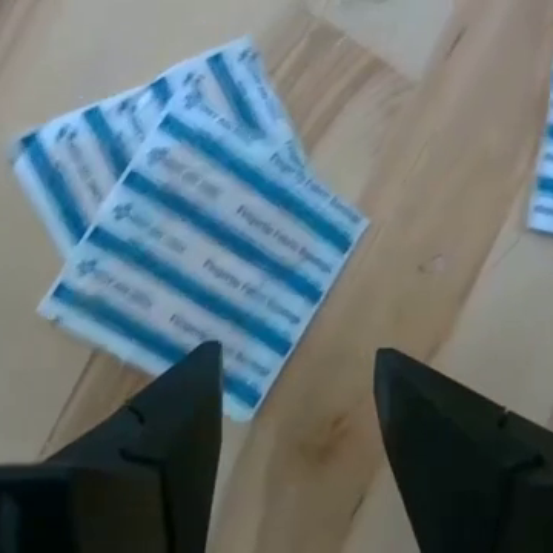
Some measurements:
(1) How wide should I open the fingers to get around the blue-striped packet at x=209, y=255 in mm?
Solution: 60 mm.
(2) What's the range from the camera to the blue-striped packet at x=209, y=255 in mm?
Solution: 126 mm.
